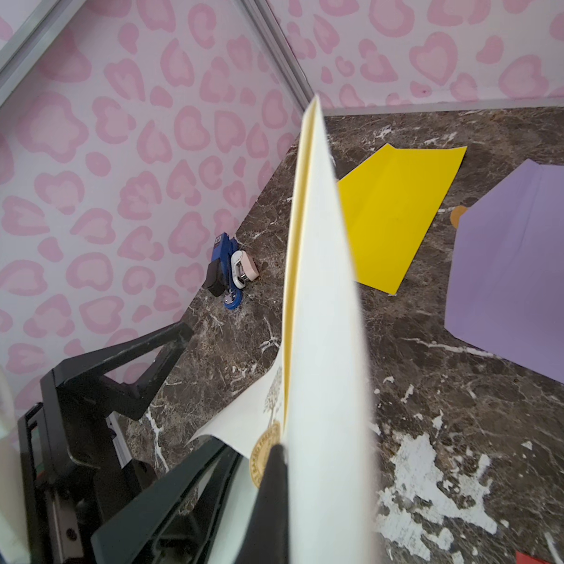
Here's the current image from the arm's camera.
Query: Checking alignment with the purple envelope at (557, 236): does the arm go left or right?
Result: right
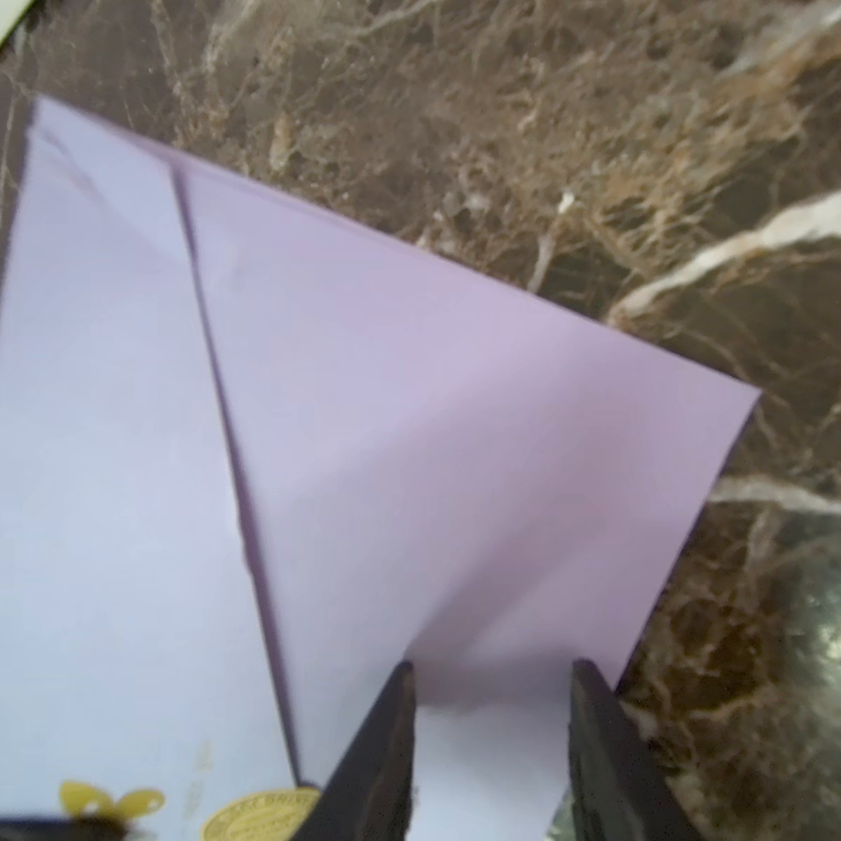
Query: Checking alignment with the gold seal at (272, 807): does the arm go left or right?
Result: left
